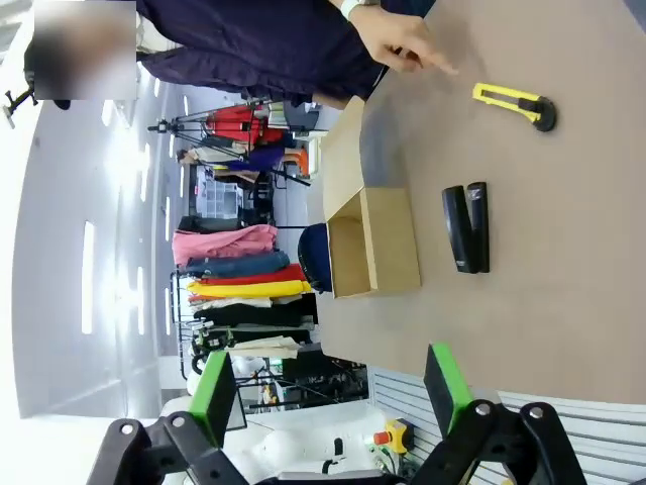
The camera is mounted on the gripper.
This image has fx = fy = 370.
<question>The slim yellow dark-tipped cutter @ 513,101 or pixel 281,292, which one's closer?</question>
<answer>slim yellow dark-tipped cutter @ 513,101</answer>
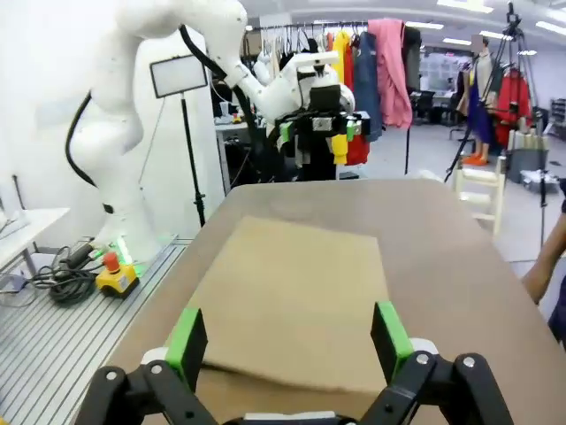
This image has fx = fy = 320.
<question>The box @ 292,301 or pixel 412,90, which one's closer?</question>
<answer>box @ 292,301</answer>
